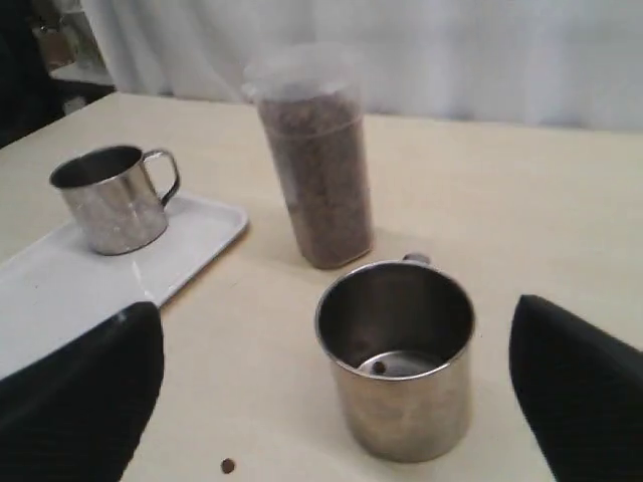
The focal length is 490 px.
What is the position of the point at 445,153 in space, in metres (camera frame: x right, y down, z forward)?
(0.146, -0.080, 0.577)

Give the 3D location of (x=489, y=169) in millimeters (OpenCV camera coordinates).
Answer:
(181, -57, 532)

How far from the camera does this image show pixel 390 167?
1.859ft

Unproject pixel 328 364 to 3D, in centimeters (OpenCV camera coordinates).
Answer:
(0.5, 9.7, 33.9)

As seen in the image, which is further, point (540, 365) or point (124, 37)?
point (124, 37)

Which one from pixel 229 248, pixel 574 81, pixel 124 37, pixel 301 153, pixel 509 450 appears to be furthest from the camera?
pixel 124 37

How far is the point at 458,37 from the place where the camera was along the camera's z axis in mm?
594

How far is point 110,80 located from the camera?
1.039m

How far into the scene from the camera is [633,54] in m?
0.516

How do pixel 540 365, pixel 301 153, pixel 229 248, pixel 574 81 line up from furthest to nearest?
pixel 574 81 > pixel 229 248 > pixel 301 153 > pixel 540 365

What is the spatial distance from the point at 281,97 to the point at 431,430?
0.739ft

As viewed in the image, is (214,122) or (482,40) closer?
(482,40)

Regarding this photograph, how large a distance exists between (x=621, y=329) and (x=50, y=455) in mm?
350

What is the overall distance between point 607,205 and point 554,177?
6.5cm

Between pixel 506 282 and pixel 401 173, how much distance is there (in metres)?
0.203

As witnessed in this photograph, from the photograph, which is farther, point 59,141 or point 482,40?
point 59,141

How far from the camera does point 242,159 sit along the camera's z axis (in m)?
0.638

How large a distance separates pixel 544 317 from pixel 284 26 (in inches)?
26.54

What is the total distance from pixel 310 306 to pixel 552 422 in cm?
29.5

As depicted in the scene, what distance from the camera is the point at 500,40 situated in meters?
0.572

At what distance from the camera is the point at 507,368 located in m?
0.316

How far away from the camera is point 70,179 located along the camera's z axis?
0.482 m

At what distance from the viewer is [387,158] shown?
58.7cm
